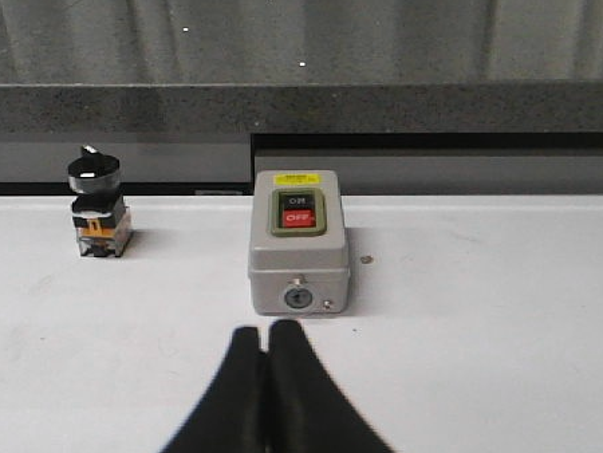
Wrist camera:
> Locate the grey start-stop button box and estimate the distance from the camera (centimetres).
column 299, row 239, 38 centimetres
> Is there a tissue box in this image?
no
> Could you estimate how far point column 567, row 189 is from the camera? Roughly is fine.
53 centimetres
